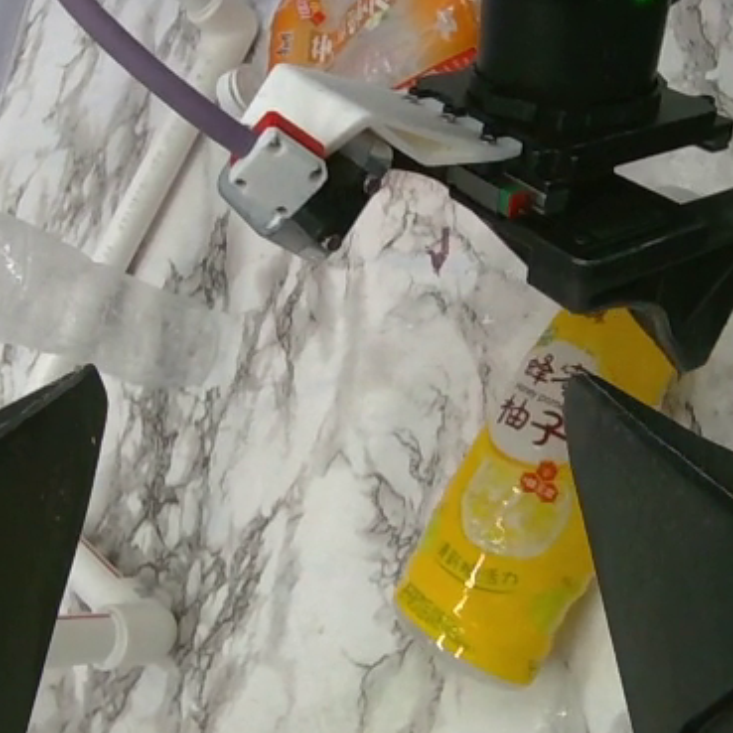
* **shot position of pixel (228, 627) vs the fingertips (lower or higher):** lower
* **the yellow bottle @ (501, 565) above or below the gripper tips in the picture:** below
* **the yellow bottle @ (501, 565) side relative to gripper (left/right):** right
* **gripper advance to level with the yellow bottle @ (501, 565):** 0.035 m
